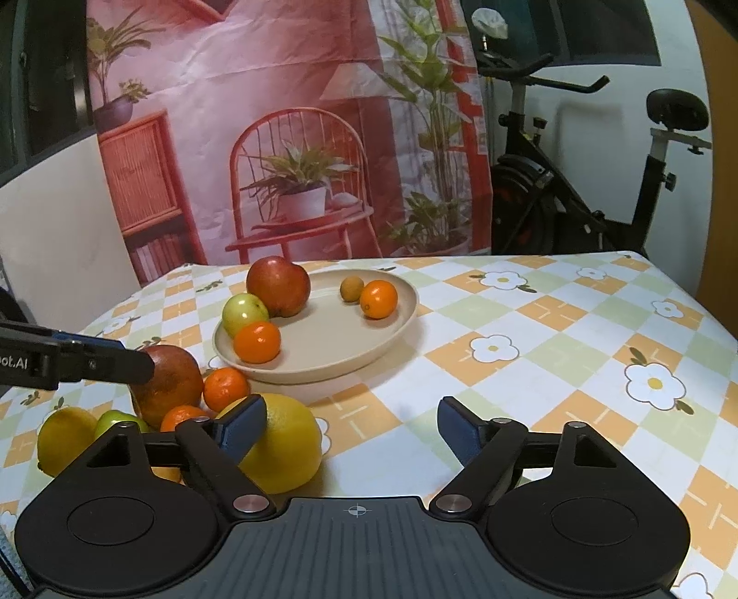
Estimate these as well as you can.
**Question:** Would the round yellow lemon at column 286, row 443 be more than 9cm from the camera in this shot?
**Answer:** yes

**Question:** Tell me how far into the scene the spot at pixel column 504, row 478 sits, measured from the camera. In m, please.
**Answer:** about 0.068m

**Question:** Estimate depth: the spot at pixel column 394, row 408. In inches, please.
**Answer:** about 9.0in

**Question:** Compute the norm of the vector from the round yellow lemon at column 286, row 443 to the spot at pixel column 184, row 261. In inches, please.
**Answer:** about 34.4in

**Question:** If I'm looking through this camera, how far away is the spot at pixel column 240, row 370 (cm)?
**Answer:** about 26.0cm

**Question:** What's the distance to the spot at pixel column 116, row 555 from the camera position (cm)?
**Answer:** about 3.6cm

